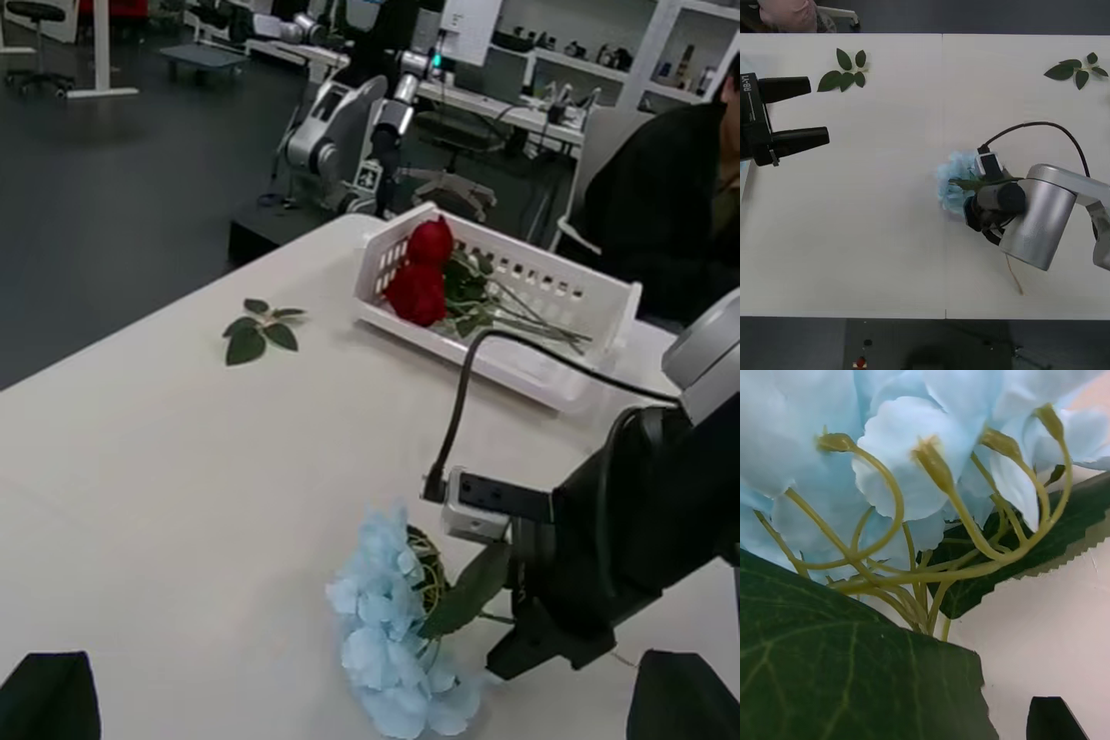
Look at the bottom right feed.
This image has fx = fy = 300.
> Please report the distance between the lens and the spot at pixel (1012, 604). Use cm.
It's roughly 14.3cm from the lens.
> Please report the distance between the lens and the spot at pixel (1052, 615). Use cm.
It's roughly 14.3cm from the lens.
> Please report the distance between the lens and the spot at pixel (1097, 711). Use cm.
It's roughly 14.5cm from the lens.
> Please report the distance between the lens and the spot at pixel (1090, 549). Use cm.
It's roughly 14.1cm from the lens.
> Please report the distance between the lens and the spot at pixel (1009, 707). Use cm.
It's roughly 14.6cm from the lens.
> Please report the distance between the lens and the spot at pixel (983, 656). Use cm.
It's roughly 14.5cm from the lens.
